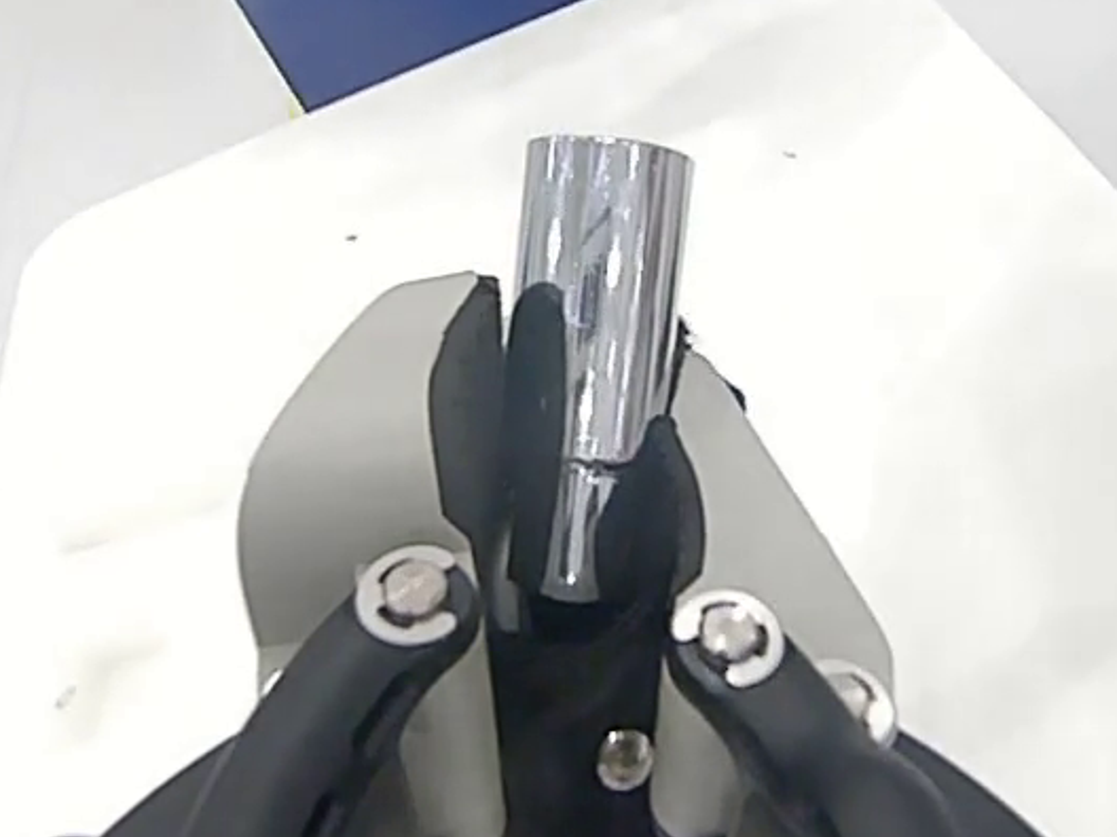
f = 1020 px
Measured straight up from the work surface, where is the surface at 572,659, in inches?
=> 10.2 inches
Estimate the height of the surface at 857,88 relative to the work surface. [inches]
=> 0.0 inches
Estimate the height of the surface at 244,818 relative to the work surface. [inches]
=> 11.5 inches
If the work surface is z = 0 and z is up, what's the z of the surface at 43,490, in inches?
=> 1.3 inches
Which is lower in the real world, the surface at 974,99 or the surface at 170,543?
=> the surface at 974,99
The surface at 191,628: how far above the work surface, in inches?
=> 1.2 inches
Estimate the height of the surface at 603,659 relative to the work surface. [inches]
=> 10.2 inches
